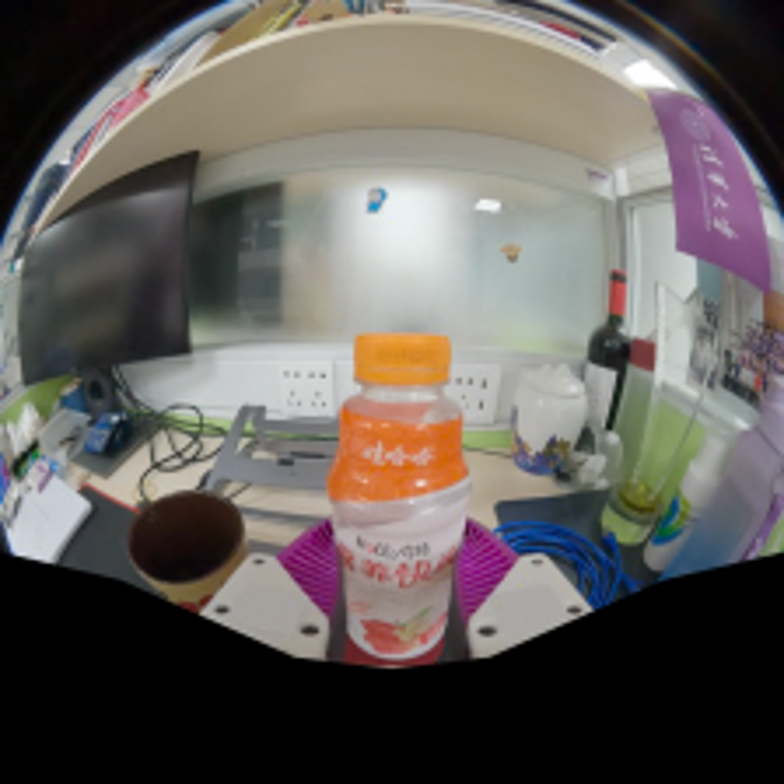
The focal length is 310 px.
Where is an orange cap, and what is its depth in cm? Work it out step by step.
Pixel: (404, 358)
Edge pixels: (402, 334), (402, 386)
Size in the image = 386 - 334 = 52 px
Real size ≈ 1.6 cm
Distance = focal length × real size / size in the image = 310 × 1.6 / 52 = 9.5 cm
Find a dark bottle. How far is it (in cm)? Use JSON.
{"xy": [607, 369], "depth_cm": 34.0}
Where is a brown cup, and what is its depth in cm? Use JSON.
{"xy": [183, 544], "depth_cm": 17.3}
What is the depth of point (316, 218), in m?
0.379
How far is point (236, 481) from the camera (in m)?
0.304
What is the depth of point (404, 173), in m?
0.351
